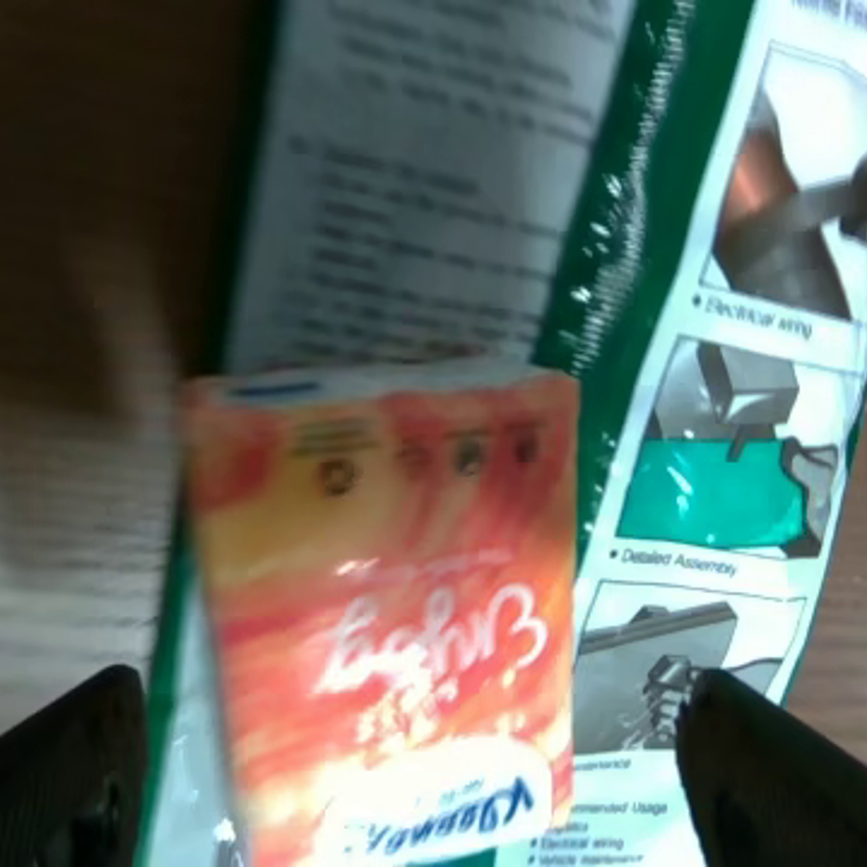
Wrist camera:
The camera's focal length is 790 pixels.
Relative to the gripper's fingertips, the package at pixel (757, 124) is positioned 0.06 m right, 0.06 m up and 0.07 m forward.
From the lens, the orange packet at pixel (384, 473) is about 0.10 m away.
